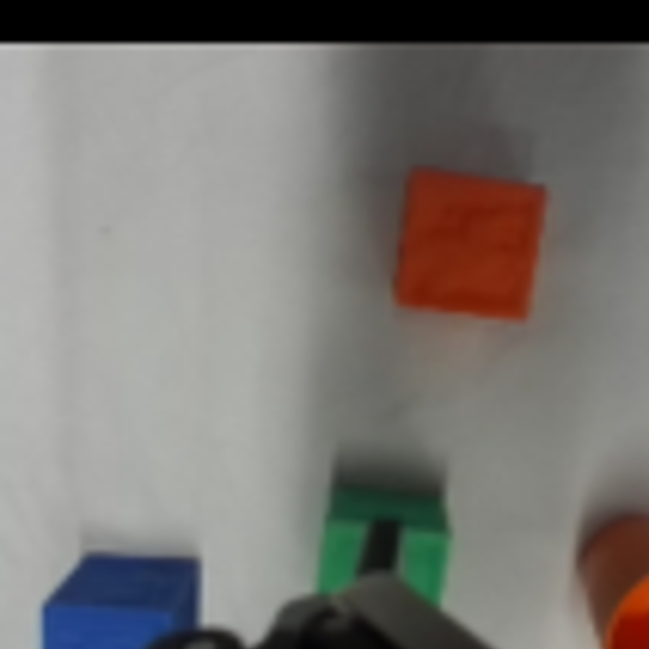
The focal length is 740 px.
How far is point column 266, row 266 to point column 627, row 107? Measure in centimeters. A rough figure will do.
18 centimeters
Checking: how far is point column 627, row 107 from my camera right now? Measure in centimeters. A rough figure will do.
34 centimeters
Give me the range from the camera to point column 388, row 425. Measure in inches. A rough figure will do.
14 inches
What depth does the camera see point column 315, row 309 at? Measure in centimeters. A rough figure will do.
36 centimeters
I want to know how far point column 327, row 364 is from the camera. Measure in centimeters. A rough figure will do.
36 centimeters
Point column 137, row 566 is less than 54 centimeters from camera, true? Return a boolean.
true
